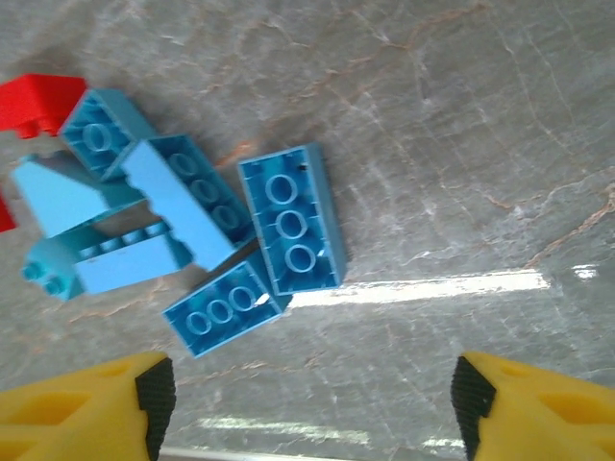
The vertical direction in the picture that takes the small light-blue studded plastic brick near 235,303 to the light blue brick near 186,192 is up.
Relative to the light blue brick near 186,192, the gripper is on the right.
As viewed by the camera, the gripper fingers sit, relative to the small light-blue studded plastic brick near 235,303, on the right.
